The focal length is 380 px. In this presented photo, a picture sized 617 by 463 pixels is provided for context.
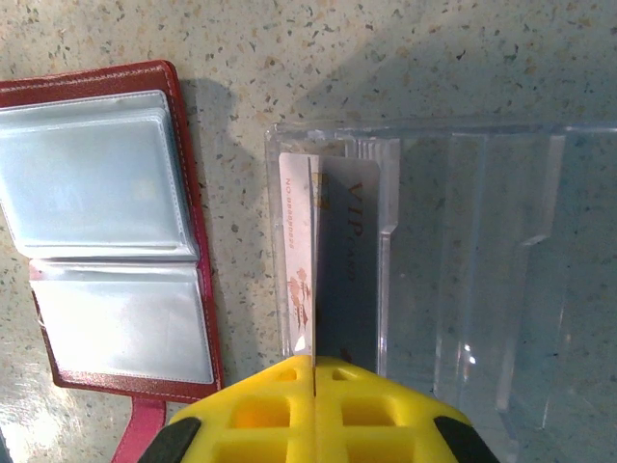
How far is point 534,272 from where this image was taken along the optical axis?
13.8 cm

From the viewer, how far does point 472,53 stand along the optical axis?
0.405 ft

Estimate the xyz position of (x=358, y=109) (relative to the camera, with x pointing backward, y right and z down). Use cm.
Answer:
(-13.7, 1.8, -4.6)

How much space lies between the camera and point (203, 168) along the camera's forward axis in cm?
15.9

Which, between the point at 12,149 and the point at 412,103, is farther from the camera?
the point at 12,149

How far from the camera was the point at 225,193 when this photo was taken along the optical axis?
16.0 centimetres

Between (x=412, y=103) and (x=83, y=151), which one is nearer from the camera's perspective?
(x=412, y=103)

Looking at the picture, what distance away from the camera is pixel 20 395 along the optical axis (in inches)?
9.18

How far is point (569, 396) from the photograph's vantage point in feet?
0.485

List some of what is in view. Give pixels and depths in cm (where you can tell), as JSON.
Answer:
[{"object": "clear plastic tray", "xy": [482, 251]}, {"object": "pale pinkish-white card", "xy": [296, 241]}, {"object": "thin credit card", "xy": [314, 251]}, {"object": "card holder", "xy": [106, 231], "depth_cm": 16.5}]

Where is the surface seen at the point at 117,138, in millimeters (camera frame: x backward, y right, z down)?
(-150, -77, -39)

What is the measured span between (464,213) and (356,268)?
58mm

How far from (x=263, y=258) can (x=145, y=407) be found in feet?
0.383

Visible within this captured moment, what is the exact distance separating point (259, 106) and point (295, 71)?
19mm

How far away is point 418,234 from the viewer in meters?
0.144

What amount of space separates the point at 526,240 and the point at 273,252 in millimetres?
97

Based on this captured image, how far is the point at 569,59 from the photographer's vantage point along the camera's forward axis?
0.386ft

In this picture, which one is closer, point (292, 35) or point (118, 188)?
point (292, 35)
